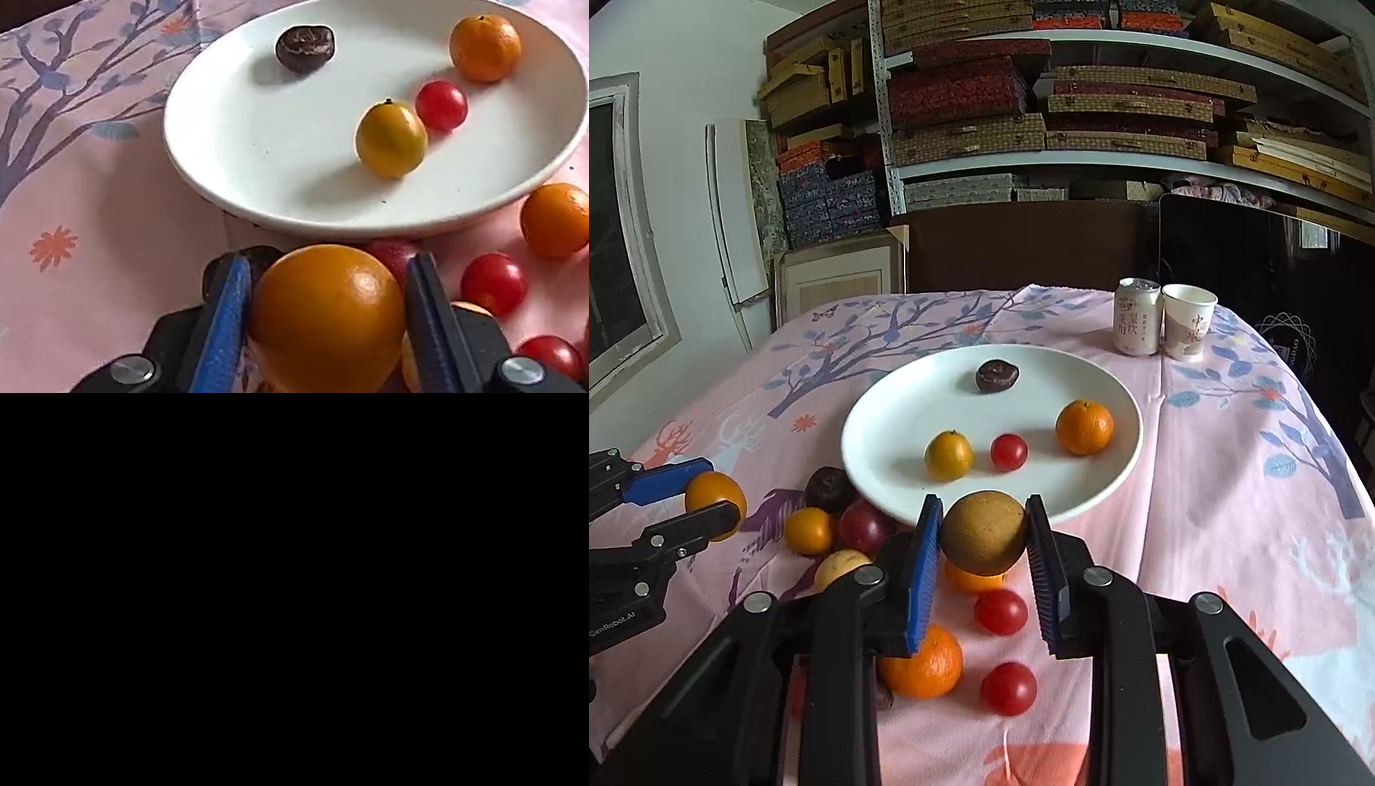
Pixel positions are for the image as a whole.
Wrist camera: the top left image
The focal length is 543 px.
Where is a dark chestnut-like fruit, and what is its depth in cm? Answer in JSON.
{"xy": [305, 51], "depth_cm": 37.7}
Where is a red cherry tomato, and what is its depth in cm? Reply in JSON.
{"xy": [441, 104], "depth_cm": 30.2}
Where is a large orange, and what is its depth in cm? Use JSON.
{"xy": [329, 327], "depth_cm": 10.3}
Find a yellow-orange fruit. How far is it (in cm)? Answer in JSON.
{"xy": [391, 139], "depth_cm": 27.1}
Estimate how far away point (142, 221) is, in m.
0.30
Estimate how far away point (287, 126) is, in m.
0.34
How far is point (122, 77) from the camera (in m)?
0.45
